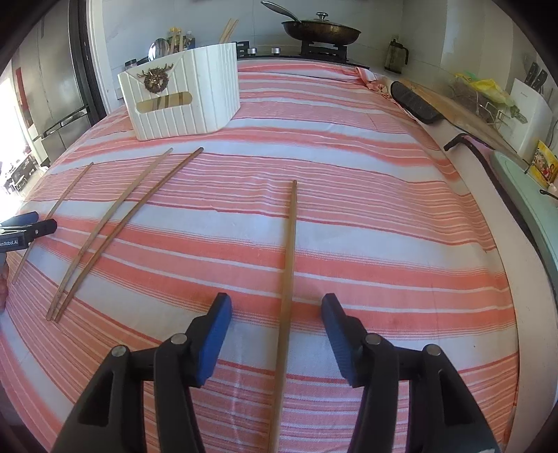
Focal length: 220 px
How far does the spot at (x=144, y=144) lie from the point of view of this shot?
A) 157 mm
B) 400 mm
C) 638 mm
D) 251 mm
D)
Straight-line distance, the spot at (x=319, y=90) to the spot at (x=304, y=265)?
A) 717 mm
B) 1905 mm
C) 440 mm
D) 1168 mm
C)
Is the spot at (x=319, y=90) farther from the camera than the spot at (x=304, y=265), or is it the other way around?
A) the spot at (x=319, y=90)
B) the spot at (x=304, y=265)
A)
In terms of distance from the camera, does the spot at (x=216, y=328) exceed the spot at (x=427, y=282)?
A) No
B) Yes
A)
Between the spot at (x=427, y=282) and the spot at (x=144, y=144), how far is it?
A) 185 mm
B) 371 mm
B)
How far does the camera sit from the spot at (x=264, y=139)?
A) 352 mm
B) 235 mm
B)
